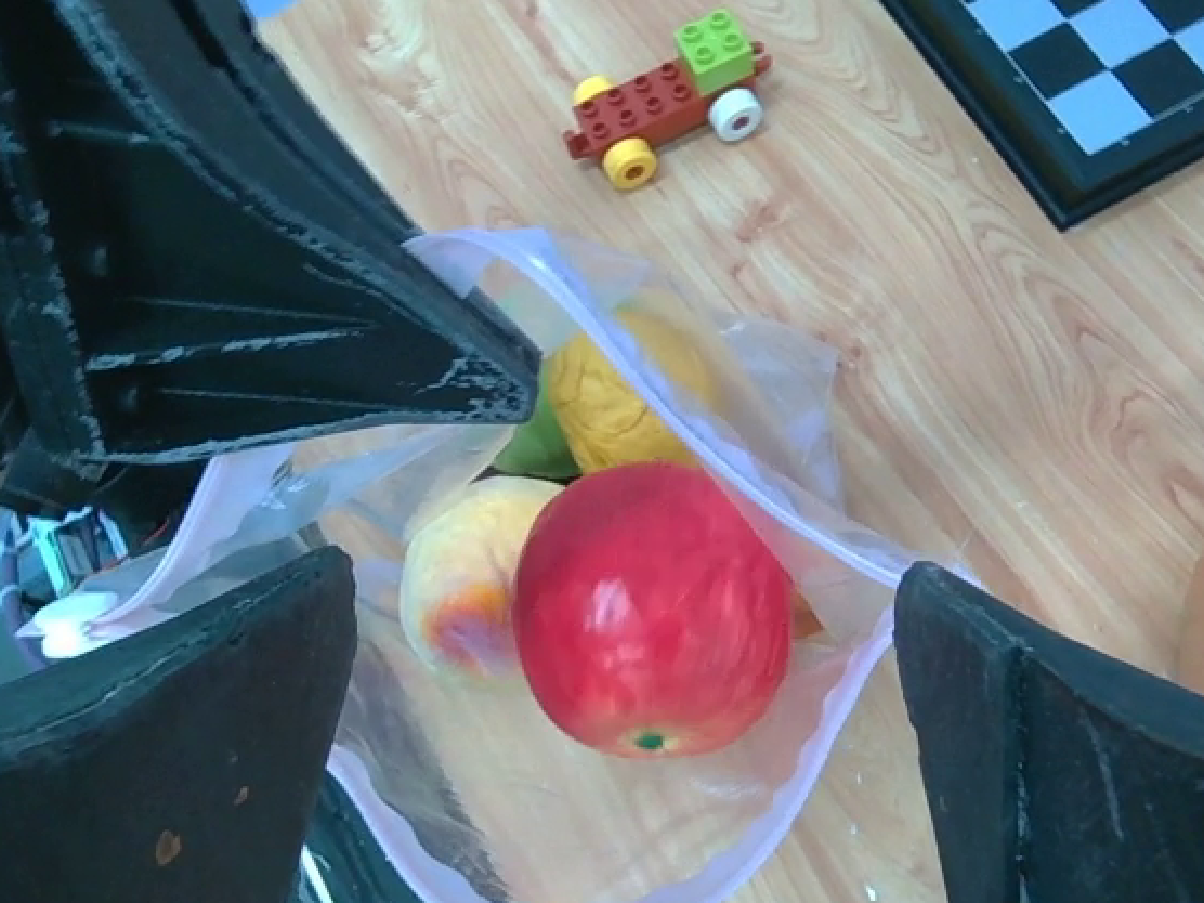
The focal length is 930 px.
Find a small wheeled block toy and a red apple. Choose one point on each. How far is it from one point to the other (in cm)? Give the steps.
Small wheeled block toy: pixel (633, 115), depth ≈ 49.5 cm
Red apple: pixel (652, 603), depth ≈ 22.4 cm
Gap across the image ≈ 21.9 cm
Depth gap = 49.5 - 22.4 = 27.1 cm
Total distance = √(gap across the image² + depth gap²) = √(21.9² + 27.1²) = 34.8 cm
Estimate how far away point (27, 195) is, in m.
0.123
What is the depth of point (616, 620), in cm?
22.5
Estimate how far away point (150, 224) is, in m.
0.143
